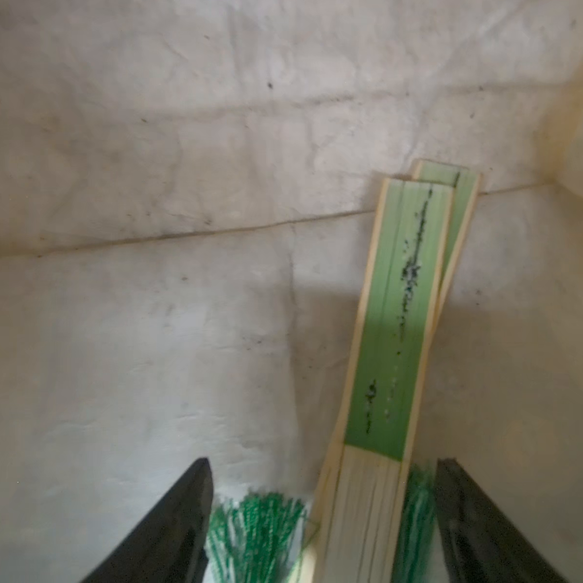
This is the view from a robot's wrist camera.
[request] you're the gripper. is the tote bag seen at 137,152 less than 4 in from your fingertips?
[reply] no
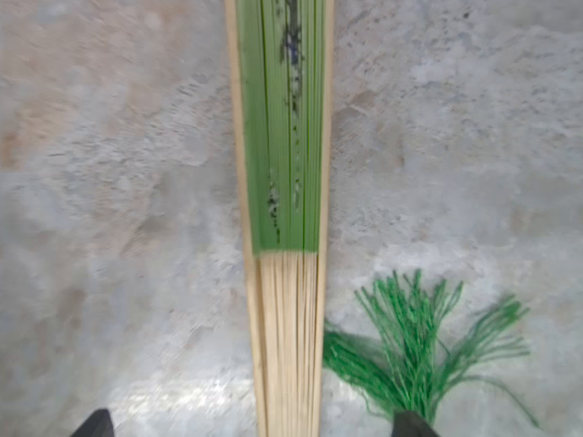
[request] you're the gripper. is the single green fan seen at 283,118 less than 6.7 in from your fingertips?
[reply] yes
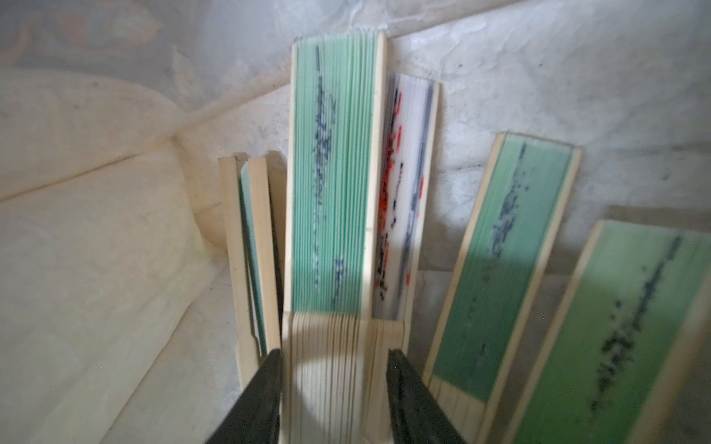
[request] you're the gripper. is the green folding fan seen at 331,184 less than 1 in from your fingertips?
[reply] no
